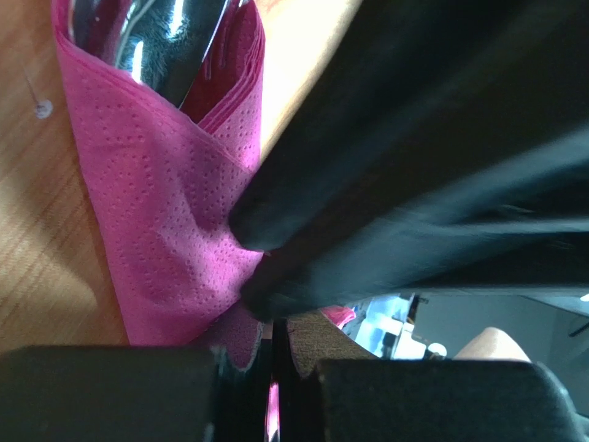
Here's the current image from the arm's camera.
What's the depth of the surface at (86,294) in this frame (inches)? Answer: 3.1
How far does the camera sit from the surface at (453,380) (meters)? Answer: 0.032
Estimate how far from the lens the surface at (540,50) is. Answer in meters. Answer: 0.037
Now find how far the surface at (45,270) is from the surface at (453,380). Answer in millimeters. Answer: 67
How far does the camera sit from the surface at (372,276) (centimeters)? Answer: 6.5
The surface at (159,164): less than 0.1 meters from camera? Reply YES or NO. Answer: YES
